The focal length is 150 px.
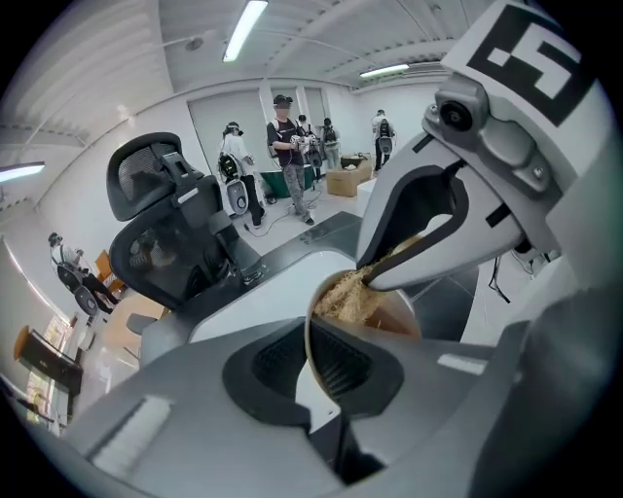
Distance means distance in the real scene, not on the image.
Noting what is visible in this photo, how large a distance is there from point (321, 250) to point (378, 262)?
309 mm

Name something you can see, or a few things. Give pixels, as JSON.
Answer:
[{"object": "bowl", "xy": [389, 316]}]

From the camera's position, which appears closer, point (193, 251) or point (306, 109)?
point (193, 251)

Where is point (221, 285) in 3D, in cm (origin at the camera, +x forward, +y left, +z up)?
(36.5, 23.6, -11.1)

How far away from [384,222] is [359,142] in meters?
4.73

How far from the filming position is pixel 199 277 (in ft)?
1.59

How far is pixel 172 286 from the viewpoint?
333 mm

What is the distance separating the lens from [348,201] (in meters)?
2.42

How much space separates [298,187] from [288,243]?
5.661ft

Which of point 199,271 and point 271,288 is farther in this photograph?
point 199,271

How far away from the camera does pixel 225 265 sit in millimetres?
561

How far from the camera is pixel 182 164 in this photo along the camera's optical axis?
0.30 m

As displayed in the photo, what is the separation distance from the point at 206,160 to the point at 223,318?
3.44m

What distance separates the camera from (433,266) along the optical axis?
0.07m

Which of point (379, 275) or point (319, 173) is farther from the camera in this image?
point (319, 173)

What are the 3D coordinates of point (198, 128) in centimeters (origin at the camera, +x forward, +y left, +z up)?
(205.7, 218.2, 234.3)

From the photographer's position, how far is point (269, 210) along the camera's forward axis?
2.72 meters

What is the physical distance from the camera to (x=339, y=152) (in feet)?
11.73
